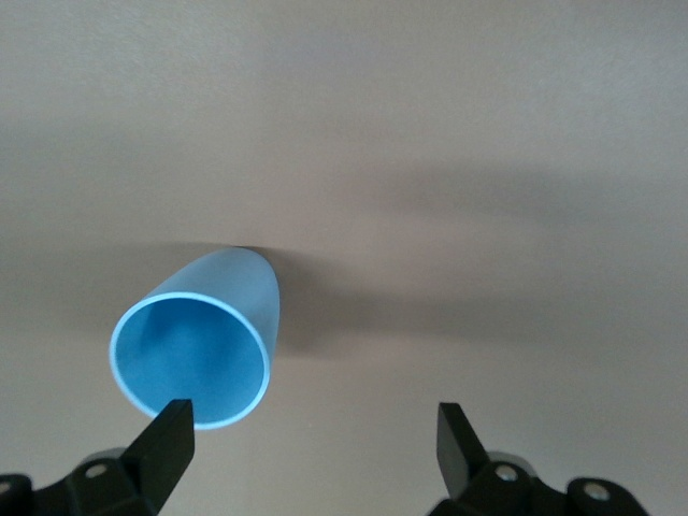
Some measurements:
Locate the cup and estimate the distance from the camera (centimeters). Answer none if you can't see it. <205, 334>, 28.0 cm
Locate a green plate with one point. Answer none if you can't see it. none
